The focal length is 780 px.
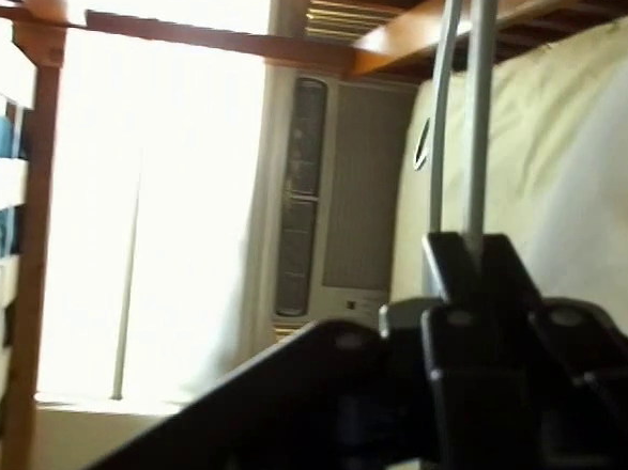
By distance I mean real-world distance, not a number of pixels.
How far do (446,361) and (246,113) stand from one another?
1416 millimetres

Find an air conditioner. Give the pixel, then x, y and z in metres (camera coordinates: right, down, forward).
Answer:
(370, 192), at (0.113, -0.085, 1.550)

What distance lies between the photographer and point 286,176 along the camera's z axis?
1523 millimetres

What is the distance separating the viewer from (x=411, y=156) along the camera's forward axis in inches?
58.13

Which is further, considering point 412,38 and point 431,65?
point 431,65

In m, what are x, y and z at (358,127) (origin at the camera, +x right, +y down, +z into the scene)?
(0.089, -0.212, 1.532)

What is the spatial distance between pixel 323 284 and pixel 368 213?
167 millimetres

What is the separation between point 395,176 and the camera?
155.3 centimetres

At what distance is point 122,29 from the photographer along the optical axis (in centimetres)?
130.7

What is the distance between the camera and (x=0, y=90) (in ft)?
3.32

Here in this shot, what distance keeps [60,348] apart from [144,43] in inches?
22.82

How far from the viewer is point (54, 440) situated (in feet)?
4.67

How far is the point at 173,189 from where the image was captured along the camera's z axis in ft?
4.87

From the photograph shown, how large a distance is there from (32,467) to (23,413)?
4.70 inches

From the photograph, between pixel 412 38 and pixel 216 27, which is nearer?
pixel 412 38

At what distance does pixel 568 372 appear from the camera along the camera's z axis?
0.11 m

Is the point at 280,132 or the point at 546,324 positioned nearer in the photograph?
the point at 546,324

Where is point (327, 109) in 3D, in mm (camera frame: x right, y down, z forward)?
(27, -246, 1521)
